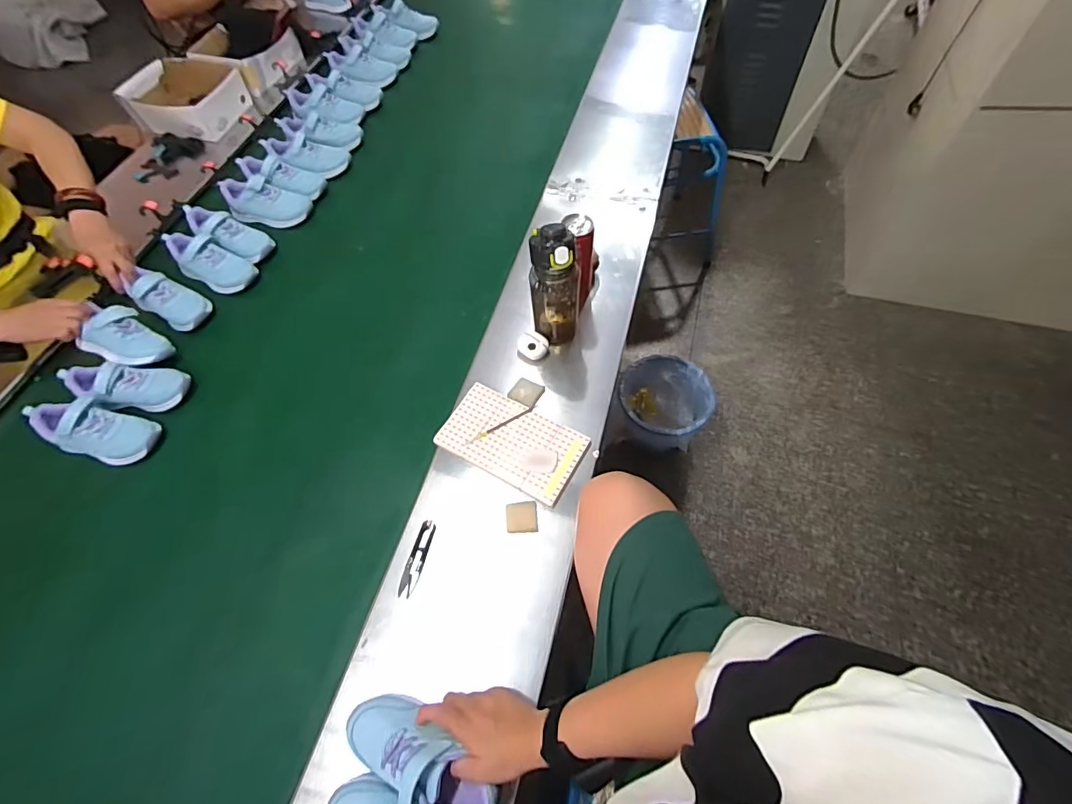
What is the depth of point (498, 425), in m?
0.767
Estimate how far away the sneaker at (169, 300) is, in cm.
93.0
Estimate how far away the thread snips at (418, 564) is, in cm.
68.0
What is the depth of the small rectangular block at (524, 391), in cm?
79.9
